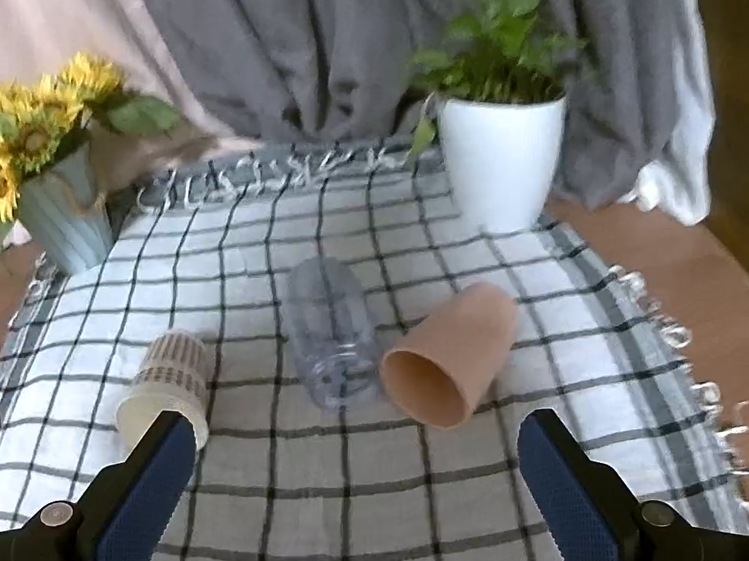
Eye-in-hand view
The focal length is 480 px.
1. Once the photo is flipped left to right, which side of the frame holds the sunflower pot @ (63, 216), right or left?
right
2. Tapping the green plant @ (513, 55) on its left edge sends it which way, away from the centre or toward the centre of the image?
away from the centre
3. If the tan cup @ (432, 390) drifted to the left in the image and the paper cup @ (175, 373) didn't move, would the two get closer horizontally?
yes
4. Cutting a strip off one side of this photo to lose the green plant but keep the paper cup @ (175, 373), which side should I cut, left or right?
right
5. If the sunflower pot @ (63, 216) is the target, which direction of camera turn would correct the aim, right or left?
left
